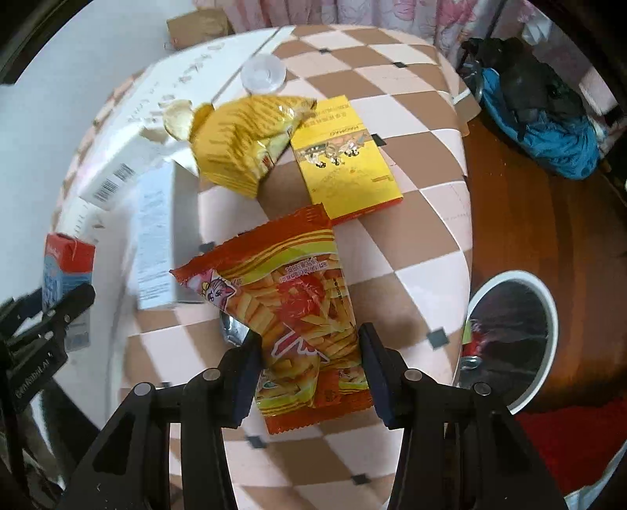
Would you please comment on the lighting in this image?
Bright and overexposed on the left, darker on the right.

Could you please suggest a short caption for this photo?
A robot gripper reaches for a snack packet on a cluttered round table.

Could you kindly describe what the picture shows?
Black gripper fingers are around an orange and yellow snack packet above a round table with a checked pattern, which also holds a yellow box, a crumpled yellow wrapper and several pale boxes, with a bin on the wooden floor nearby.

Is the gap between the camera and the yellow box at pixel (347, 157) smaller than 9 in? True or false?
true

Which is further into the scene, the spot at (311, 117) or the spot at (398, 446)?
the spot at (311, 117)

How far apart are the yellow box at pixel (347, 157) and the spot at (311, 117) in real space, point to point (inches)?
1.8 in

